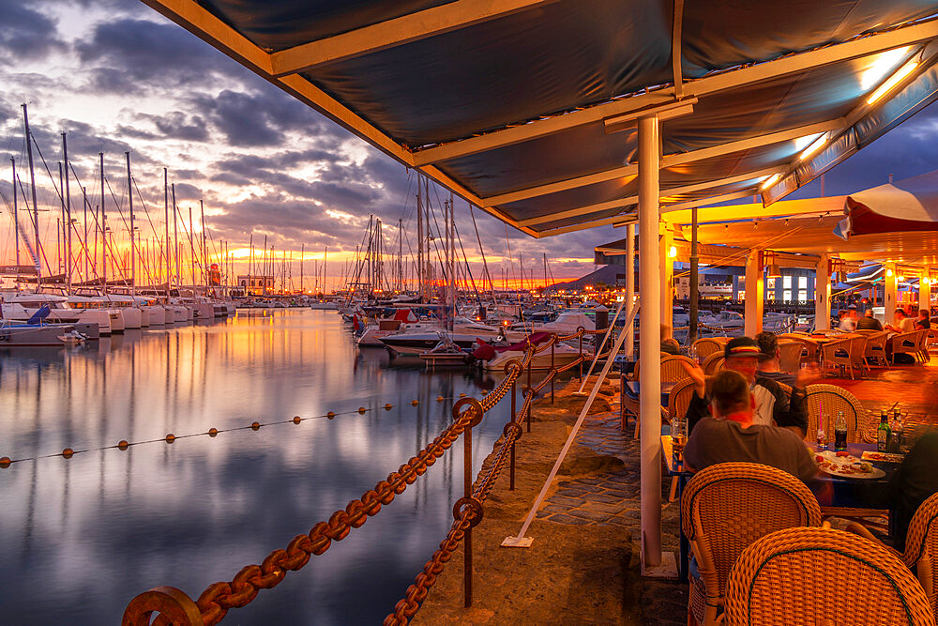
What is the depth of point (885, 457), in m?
3.721
